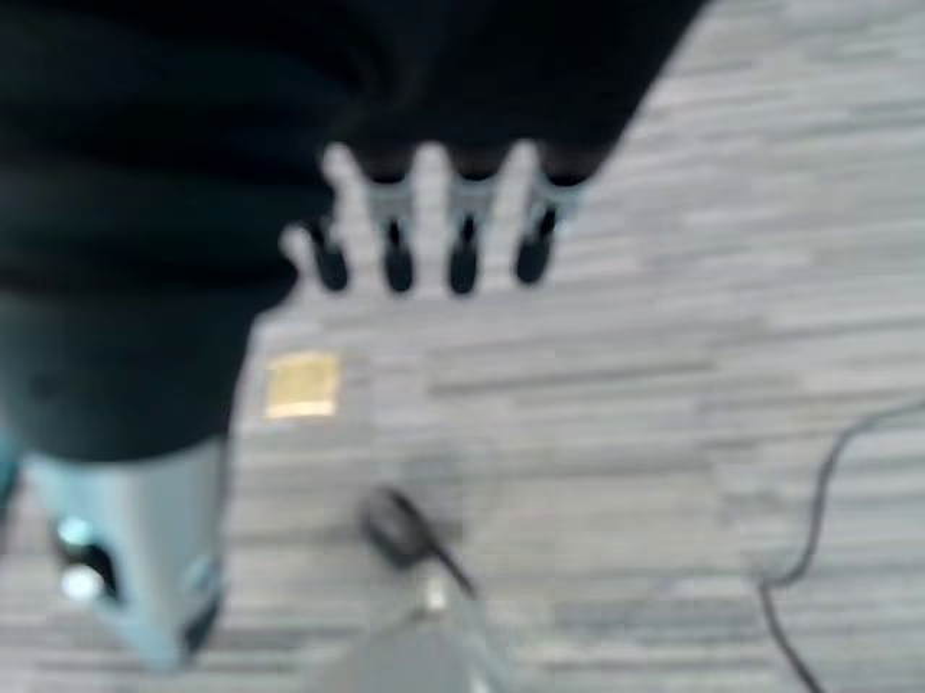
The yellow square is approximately 9.9 cm in width.
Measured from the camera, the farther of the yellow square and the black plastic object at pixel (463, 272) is the yellow square.
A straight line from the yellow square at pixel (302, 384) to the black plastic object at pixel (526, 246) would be 53.6 cm long.
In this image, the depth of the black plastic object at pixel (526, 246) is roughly 13.4 cm.
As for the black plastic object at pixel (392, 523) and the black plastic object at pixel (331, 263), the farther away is the black plastic object at pixel (392, 523).
